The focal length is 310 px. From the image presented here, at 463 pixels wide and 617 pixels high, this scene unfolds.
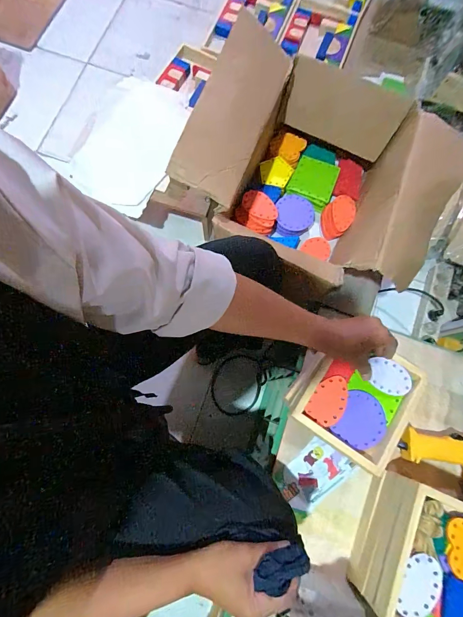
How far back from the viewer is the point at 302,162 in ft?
2.471

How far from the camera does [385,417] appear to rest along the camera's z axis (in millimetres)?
493

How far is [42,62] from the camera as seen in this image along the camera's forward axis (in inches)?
48.79

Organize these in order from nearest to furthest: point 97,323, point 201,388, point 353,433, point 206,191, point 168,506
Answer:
1. point 97,323
2. point 168,506
3. point 353,433
4. point 206,191
5. point 201,388

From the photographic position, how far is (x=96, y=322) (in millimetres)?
283

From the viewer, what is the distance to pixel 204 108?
533 mm

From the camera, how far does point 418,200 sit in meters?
0.570

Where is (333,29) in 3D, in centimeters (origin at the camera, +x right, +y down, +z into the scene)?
(38.3, -104.9, 123.8)

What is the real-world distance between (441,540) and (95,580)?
0.460 meters

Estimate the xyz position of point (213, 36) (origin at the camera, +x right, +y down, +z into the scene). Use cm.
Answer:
(-7.1, -102.1, 121.8)

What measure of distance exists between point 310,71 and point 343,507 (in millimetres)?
829

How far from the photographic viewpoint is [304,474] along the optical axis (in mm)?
541

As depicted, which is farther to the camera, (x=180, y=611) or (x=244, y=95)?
(x=180, y=611)

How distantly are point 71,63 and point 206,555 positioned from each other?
1637mm

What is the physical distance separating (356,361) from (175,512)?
364mm

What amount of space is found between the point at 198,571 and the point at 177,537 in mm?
59

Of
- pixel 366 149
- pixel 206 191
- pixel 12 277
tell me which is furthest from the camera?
pixel 366 149

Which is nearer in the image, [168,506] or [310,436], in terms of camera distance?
[168,506]

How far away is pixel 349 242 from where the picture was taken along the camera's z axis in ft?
2.399

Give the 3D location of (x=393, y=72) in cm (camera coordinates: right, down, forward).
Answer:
(60.3, -88.1, 122.9)

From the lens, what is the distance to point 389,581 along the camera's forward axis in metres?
0.420

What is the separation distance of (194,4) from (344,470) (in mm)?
1773
